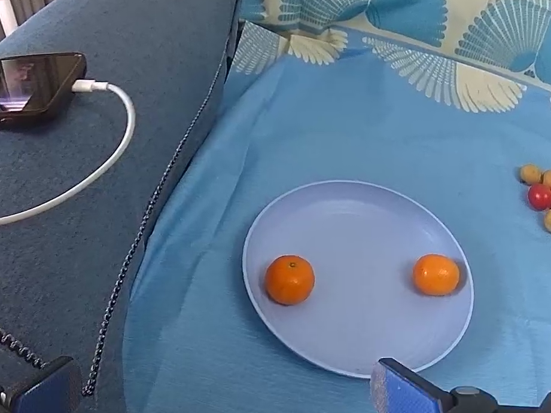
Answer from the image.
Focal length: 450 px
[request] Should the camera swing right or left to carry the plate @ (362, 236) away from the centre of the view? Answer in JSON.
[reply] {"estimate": "left"}
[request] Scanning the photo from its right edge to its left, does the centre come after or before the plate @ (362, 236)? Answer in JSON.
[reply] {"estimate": "after"}
